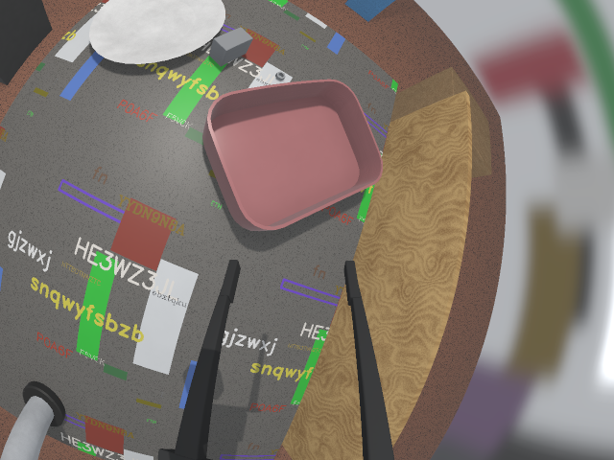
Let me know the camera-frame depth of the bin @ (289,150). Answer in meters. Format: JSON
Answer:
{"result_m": 0.397}
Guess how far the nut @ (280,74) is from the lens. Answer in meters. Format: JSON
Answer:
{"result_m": 0.390}
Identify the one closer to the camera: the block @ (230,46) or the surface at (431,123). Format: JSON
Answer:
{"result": "block @ (230,46)"}
